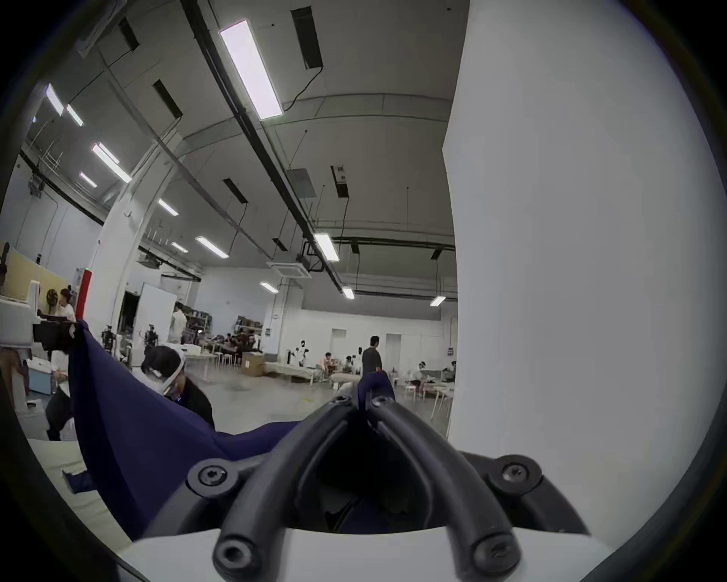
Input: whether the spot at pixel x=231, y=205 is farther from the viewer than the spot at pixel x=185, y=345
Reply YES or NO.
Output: YES
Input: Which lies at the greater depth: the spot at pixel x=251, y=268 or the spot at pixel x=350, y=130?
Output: spot at pixel x=251, y=268
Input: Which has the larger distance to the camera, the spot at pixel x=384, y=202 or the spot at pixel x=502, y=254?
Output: spot at pixel x=384, y=202
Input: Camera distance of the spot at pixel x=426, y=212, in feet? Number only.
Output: 19.0
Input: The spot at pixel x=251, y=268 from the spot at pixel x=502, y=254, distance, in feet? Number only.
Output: 37.3
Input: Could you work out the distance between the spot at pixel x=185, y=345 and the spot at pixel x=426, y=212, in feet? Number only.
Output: 24.2
